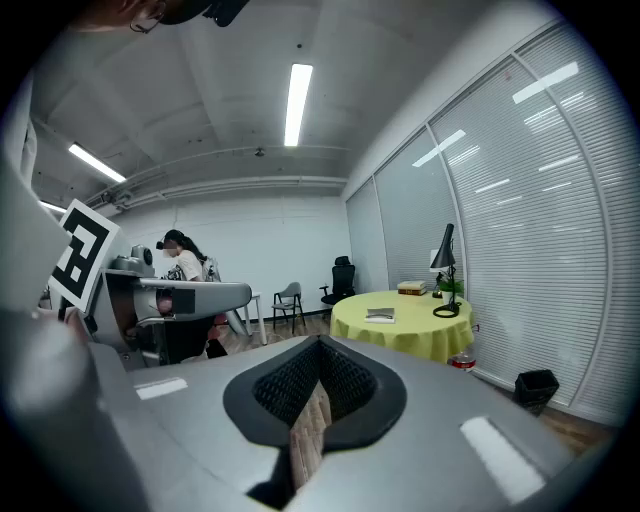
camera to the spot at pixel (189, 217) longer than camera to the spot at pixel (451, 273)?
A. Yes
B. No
A.
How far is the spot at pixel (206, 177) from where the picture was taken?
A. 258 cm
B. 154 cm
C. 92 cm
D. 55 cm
A.
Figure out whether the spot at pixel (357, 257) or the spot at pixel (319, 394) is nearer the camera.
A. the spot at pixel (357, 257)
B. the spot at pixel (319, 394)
B.
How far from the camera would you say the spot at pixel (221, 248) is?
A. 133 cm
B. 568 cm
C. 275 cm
C.
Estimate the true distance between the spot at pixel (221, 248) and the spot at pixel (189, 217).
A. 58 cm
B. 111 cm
B.
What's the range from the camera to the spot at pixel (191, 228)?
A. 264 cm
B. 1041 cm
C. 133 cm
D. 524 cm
A.
